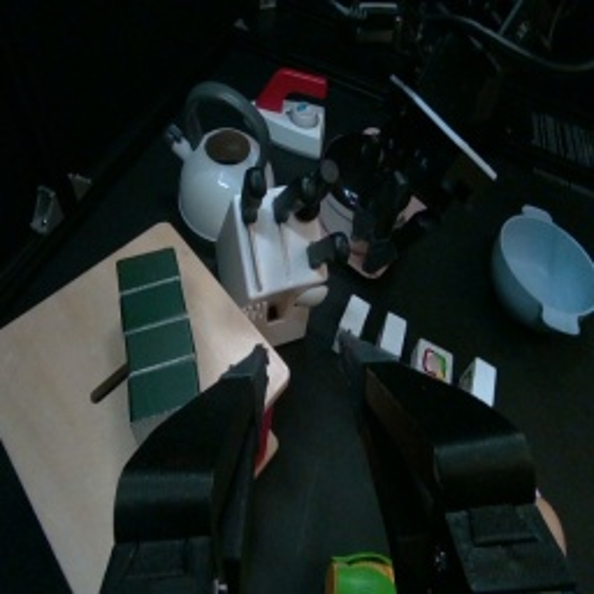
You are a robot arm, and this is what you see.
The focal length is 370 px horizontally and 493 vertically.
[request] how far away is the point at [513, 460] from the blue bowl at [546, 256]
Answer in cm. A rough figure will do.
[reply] 51 centimetres
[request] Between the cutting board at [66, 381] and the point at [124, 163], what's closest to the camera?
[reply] the cutting board at [66, 381]
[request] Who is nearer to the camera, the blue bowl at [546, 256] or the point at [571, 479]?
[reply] the point at [571, 479]
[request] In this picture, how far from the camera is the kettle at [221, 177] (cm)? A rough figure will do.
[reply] 41 centimetres
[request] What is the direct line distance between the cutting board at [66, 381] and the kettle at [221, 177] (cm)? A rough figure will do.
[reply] 24 centimetres
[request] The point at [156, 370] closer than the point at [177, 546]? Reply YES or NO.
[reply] NO
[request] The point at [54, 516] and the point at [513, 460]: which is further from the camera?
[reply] the point at [54, 516]
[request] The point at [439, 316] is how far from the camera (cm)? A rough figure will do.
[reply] 44 centimetres
